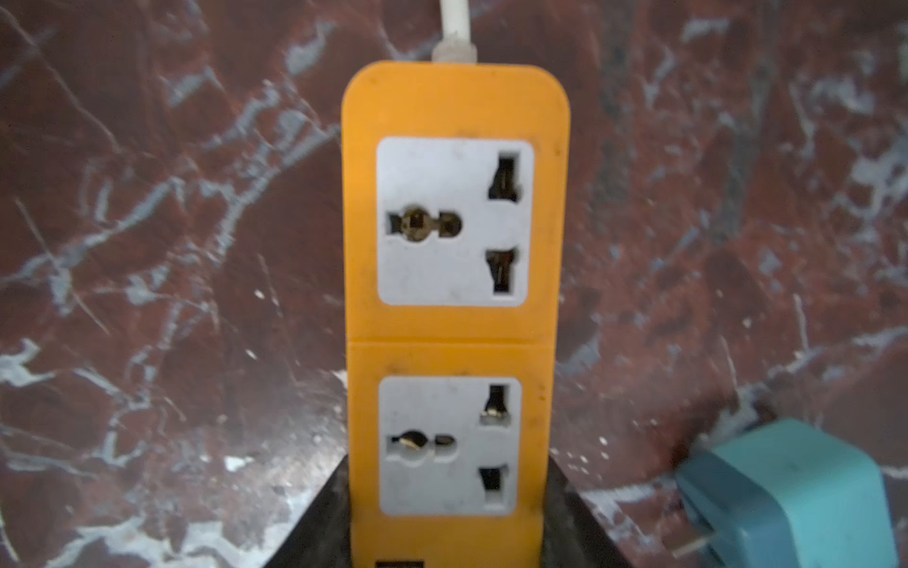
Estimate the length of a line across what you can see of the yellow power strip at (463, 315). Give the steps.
True size ≈ 4.8 cm
Opposite edges: (346, 315), (556, 315)
Size in pixels = 556 − 346 = 210 px
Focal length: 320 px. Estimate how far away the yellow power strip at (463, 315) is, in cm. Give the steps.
Distance from the camera = focal length × true size ÷ size in pixels = 320 × 4.8 ÷ 210 = 7.3 cm
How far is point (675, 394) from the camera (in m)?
0.113
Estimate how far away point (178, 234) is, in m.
0.098
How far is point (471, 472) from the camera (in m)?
0.078
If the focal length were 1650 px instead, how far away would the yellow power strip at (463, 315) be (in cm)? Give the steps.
Distance from the camera = focal length × true size ÷ size in pixels = 1650 × 4.8 ÷ 210 = 37.7 cm
